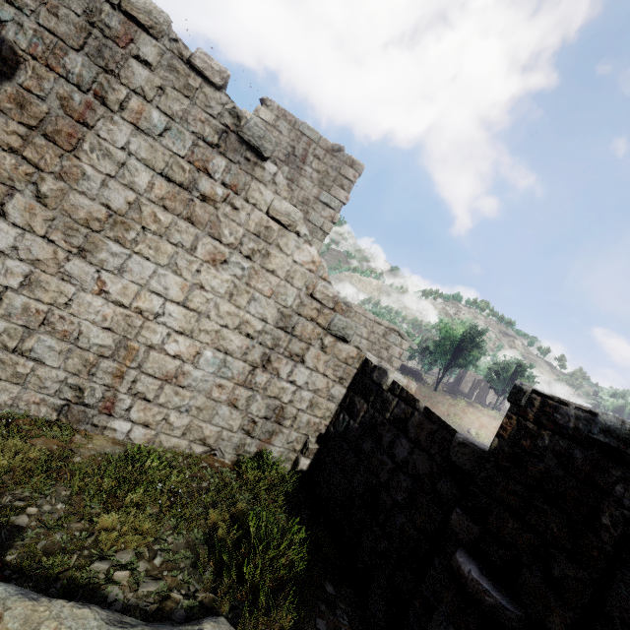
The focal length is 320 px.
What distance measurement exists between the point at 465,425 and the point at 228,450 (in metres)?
43.8

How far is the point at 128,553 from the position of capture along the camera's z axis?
3.75 m

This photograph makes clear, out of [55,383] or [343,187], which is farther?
[343,187]

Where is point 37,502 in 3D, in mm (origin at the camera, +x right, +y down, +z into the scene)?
(-3443, 2330, 3914)

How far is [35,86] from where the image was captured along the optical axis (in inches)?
190

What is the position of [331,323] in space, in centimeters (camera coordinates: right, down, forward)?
(37, 19, 717)

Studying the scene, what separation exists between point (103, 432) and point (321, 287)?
5029mm

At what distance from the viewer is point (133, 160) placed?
539 centimetres

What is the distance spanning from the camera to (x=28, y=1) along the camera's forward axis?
468cm

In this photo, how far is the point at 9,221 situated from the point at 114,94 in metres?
2.65

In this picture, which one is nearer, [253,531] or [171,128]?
[253,531]

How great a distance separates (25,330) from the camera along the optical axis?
518 cm

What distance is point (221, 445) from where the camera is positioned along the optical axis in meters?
6.66

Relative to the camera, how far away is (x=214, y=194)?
19.4ft

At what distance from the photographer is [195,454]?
6453 millimetres

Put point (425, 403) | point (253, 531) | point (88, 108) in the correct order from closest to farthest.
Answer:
1. point (253, 531)
2. point (88, 108)
3. point (425, 403)

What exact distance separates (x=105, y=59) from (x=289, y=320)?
17.7 ft

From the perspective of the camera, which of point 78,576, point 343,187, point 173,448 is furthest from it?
point 343,187

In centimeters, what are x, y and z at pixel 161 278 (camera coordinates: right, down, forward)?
(-281, -68, 578)

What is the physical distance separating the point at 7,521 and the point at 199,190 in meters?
5.32

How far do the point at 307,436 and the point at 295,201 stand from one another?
7958 millimetres

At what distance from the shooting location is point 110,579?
343 centimetres

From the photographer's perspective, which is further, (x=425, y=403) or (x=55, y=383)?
(x=425, y=403)
